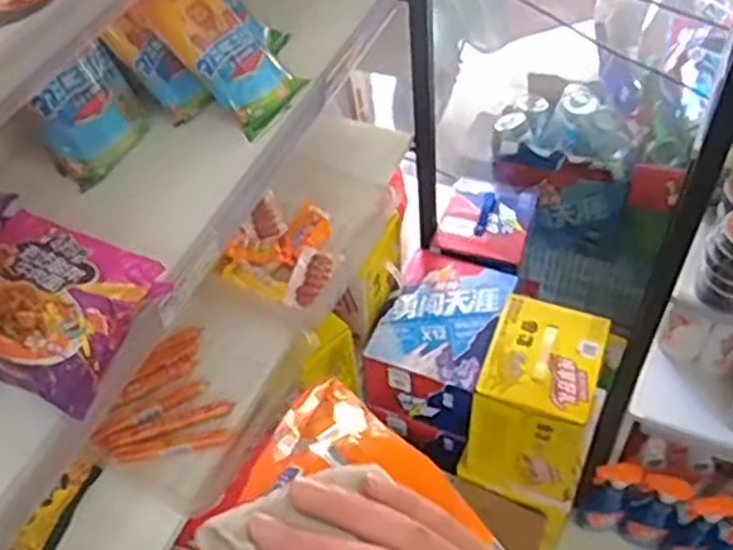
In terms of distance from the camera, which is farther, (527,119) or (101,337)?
(527,119)

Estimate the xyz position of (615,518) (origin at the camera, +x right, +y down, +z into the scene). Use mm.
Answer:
(522, 510, 1608)

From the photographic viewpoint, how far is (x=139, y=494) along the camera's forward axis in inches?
35.96

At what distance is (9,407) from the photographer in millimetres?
709

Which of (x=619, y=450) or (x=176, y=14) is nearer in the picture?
(x=176, y=14)

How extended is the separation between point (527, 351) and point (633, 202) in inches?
20.56

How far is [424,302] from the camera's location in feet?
4.69

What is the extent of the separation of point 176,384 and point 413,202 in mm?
698

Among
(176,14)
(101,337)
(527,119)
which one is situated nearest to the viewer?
(101,337)

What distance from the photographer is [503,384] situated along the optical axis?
1182 millimetres

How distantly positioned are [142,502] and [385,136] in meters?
0.73

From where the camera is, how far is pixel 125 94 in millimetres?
892

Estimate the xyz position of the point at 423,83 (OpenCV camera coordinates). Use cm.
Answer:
(9.2, -31.1, 125.1)

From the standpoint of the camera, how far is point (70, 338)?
26.23 inches

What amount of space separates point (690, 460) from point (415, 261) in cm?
64.7

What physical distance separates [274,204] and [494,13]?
4.222 ft

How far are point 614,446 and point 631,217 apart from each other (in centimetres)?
47.4

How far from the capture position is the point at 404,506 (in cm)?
34.4

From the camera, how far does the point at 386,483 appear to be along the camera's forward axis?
0.35 metres

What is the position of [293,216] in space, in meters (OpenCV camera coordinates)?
(-0.115, -0.093, 1.215)

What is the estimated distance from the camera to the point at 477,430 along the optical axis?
126.3 centimetres

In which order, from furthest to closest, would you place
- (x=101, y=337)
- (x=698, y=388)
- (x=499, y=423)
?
1. (x=698, y=388)
2. (x=499, y=423)
3. (x=101, y=337)
